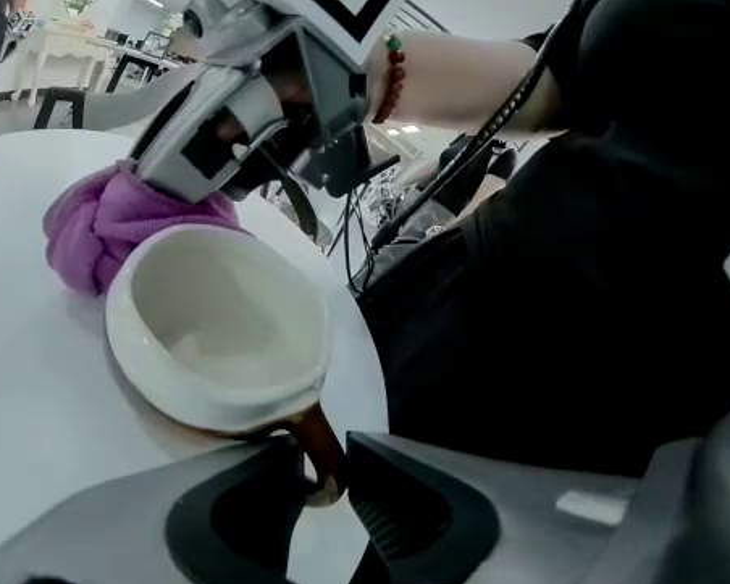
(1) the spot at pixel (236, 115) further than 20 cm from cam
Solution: No.
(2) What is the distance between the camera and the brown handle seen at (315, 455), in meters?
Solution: 0.092 m.
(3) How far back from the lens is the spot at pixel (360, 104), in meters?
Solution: 0.101 m.
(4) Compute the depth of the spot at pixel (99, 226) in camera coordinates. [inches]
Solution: 2.7 in.
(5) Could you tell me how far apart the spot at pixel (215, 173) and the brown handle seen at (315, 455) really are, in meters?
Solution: 0.133 m.
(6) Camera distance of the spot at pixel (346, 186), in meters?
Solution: 0.160 m.
